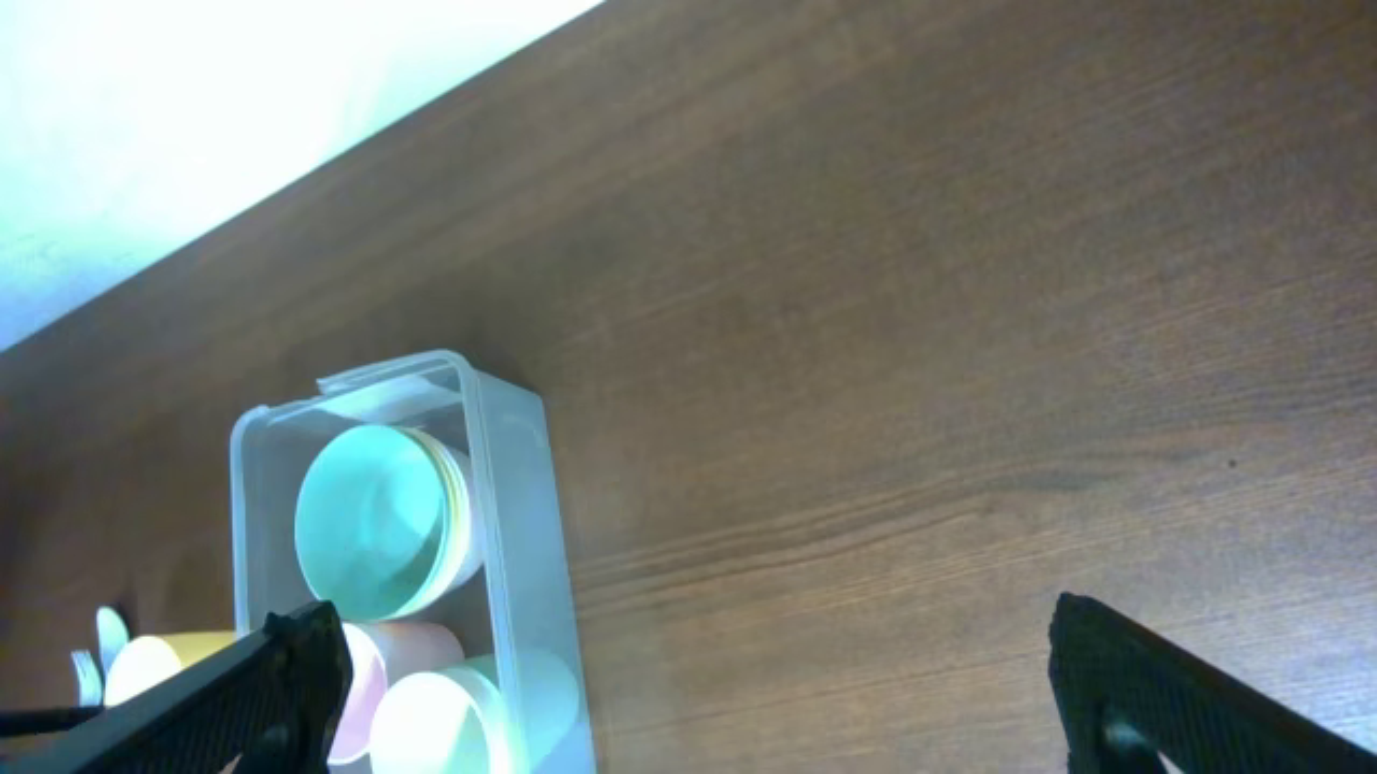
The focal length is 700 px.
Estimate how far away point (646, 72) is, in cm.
49.2
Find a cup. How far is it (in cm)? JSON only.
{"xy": [390, 547], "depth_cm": 47.3}
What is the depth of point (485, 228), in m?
0.522
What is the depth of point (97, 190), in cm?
56.5
